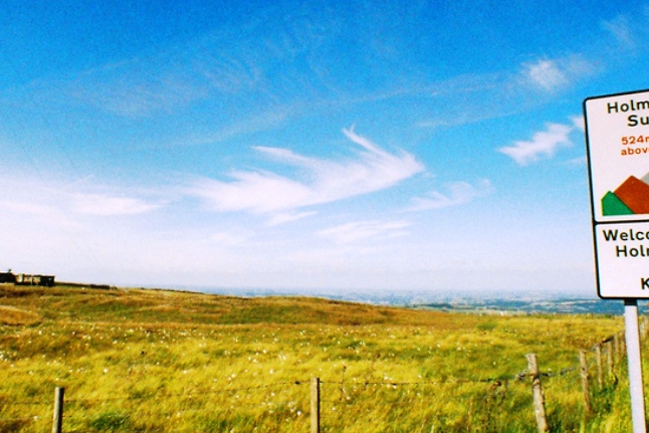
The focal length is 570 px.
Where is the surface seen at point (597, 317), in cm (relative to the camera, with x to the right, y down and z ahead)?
(2800, 1064, 6817)

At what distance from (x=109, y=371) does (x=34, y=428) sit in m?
7.17

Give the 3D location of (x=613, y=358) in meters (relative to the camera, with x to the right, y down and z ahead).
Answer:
(8.67, 4.36, 20.09)

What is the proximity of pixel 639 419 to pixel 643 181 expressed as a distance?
3834mm

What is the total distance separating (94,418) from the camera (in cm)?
1267

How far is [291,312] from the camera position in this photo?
5264cm

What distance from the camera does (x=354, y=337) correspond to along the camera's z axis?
111 ft

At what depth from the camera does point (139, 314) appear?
148ft

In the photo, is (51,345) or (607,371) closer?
(607,371)

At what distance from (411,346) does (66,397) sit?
1917 centimetres

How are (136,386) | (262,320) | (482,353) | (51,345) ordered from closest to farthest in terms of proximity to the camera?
1. (136,386)
2. (51,345)
3. (482,353)
4. (262,320)

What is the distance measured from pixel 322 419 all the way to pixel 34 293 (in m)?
48.6

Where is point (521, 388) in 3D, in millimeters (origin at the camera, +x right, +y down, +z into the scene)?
(5218, 4714, 17421)

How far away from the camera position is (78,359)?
68.4 ft

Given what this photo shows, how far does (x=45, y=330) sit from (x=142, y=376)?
14.3 metres

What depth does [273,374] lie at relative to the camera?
756 inches

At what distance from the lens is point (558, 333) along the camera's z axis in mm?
41807

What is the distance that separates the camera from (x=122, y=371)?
60.7 feet

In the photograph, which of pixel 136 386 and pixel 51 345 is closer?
pixel 136 386

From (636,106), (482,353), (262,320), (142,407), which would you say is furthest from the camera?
(262,320)

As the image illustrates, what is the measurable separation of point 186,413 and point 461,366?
1390 cm

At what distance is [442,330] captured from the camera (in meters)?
44.4

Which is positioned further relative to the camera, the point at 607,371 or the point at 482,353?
the point at 482,353
